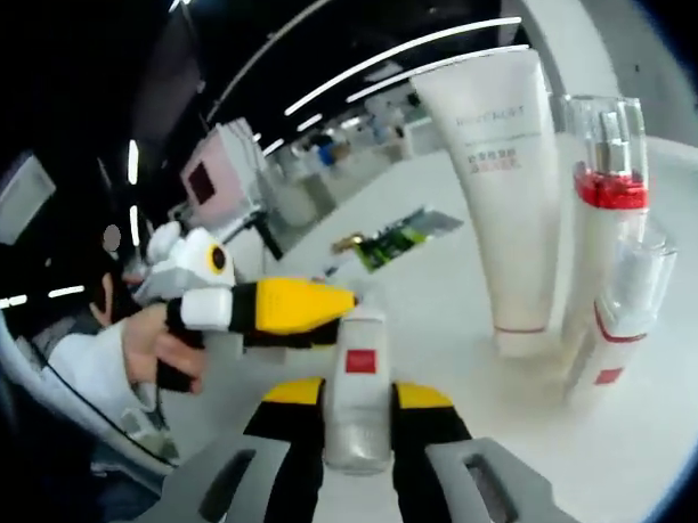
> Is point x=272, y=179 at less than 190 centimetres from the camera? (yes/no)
No
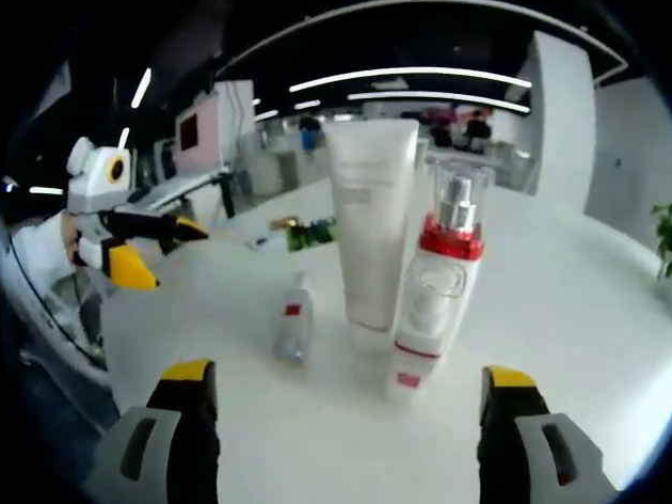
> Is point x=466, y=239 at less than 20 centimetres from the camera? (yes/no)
Yes
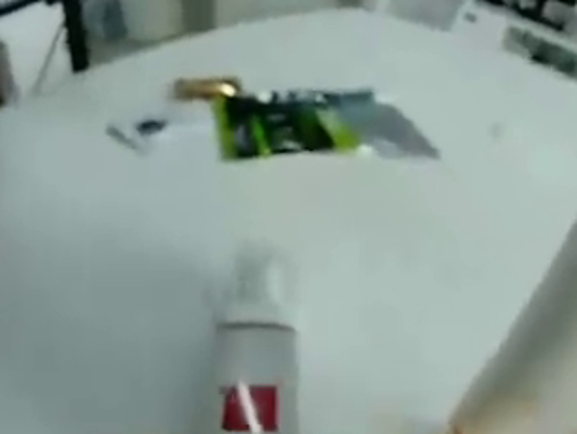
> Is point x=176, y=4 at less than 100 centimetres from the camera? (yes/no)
No
